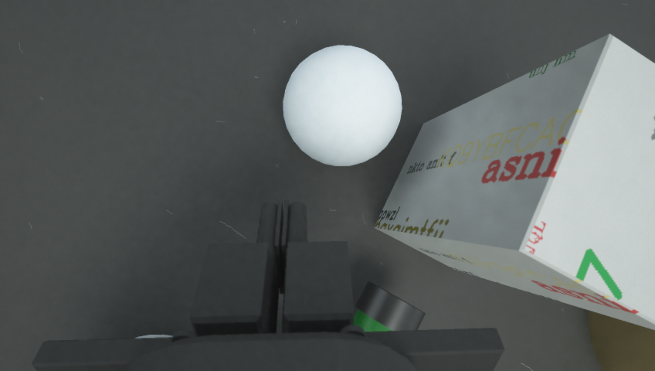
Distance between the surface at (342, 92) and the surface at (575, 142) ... 0.089 m
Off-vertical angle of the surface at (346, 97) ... 80°
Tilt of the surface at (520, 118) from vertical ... 0°
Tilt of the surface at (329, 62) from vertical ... 53°
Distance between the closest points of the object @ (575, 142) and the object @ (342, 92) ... 0.020 m
